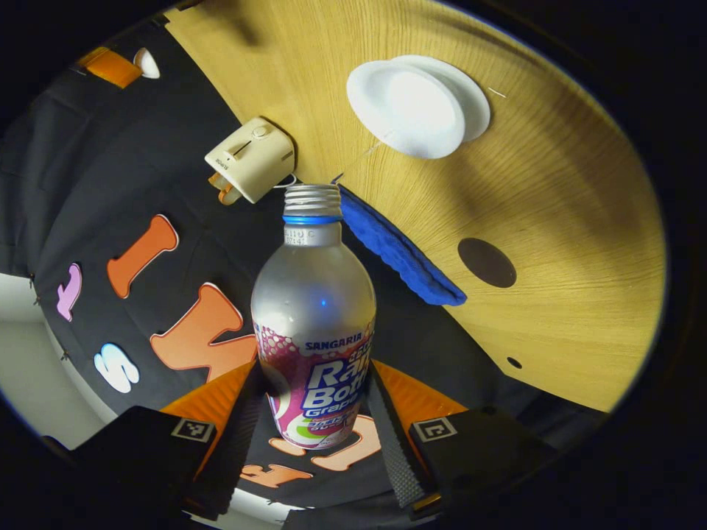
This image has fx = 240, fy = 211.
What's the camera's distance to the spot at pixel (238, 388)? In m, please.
around 0.087 meters
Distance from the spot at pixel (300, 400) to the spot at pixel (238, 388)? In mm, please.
around 31 millimeters
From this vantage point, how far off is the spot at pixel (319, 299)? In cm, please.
around 8.6 centimeters
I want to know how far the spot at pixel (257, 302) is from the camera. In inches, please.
around 3.6 inches
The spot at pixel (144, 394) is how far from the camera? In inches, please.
around 15.8 inches
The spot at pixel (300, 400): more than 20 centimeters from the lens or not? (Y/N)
N
